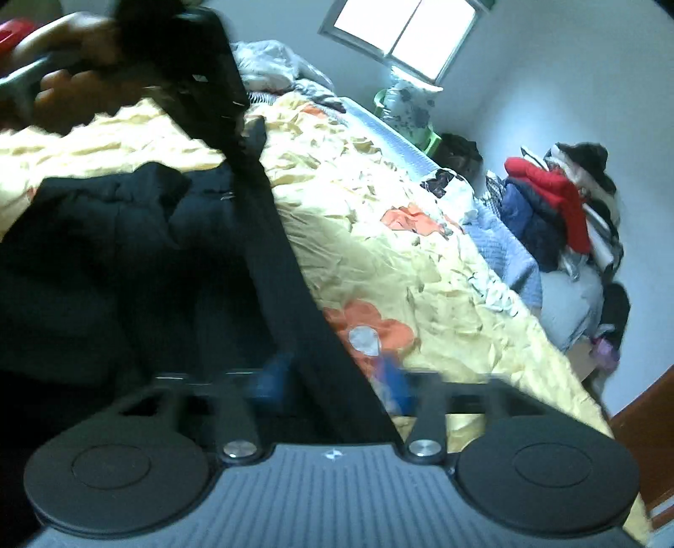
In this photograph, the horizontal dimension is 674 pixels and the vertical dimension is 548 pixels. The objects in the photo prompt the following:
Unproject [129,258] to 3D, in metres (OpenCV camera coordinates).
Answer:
(-0.156, -0.020, 0.203)

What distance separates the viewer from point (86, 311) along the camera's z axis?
157 mm

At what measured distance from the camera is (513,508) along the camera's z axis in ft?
0.118

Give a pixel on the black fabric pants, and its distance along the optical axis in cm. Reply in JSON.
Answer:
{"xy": [126, 261], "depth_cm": 20.0}

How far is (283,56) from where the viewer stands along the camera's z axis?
1.047 metres

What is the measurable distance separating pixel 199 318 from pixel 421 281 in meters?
0.275

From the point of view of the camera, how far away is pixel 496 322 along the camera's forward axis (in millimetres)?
396

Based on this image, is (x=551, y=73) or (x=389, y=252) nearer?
(x=389, y=252)

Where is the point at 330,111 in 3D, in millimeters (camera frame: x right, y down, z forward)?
(-14, -629, 1021)

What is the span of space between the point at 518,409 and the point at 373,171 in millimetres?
633

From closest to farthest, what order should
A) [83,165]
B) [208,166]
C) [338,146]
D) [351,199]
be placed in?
1. [83,165]
2. [208,166]
3. [351,199]
4. [338,146]

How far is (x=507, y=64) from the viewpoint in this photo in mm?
2081

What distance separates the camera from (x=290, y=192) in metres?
0.410

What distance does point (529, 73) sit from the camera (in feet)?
6.229

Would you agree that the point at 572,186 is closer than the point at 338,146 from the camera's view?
No

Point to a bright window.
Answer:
(404,33)

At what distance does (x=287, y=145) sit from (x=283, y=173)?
0.149 metres

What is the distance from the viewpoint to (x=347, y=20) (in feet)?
5.512

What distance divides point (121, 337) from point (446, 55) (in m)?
2.882
